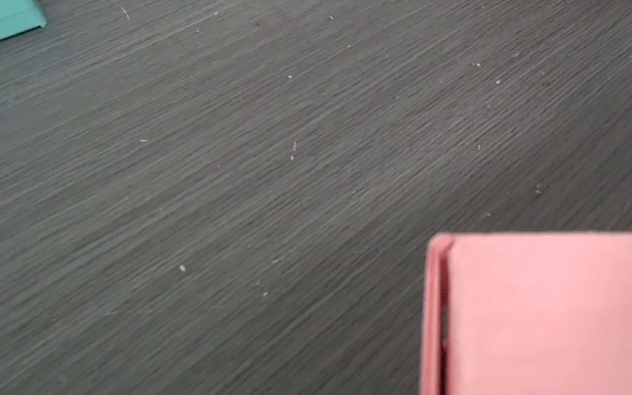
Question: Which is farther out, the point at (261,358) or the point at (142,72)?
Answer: the point at (142,72)

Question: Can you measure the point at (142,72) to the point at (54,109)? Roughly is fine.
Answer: approx. 37 millimeters

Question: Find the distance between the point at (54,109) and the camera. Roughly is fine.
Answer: approx. 237 millimeters

